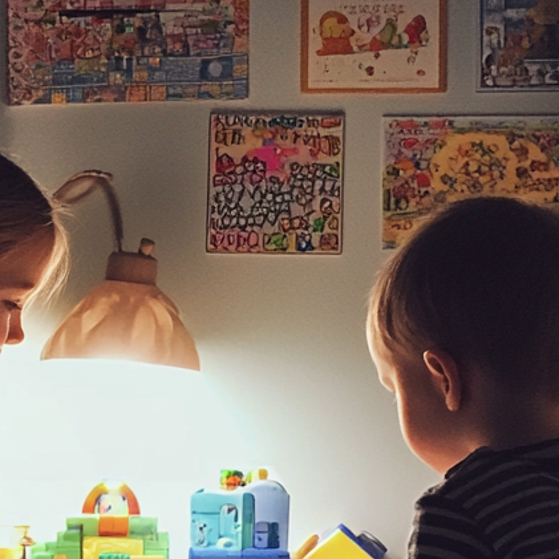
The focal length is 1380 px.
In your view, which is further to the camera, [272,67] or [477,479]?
[272,67]

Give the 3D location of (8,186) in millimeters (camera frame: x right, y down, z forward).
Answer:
(-221, -76, 1125)

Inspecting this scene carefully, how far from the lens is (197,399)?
83.3 inches

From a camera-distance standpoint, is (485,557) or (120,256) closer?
(485,557)

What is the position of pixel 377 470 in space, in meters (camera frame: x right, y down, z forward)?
(0.15, 0.29, 2.12)

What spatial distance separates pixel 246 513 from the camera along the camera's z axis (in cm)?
193

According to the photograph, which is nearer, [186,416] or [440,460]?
[440,460]

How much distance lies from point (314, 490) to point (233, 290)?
33cm

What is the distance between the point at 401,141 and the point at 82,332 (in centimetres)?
59

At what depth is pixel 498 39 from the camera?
2170 millimetres

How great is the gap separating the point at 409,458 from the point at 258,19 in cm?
71

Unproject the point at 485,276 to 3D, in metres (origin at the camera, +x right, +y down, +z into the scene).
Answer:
(0.14, 0.00, 0.99)

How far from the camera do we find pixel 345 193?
2.15 meters

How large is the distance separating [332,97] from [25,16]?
49 cm

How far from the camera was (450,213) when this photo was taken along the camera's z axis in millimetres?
1022

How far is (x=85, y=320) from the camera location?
6.32ft

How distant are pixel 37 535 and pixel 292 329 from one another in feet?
1.65

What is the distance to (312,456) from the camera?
211 centimetres

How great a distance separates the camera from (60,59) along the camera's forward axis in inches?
83.9

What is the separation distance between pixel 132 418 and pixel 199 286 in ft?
0.75

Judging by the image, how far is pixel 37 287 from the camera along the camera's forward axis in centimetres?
119
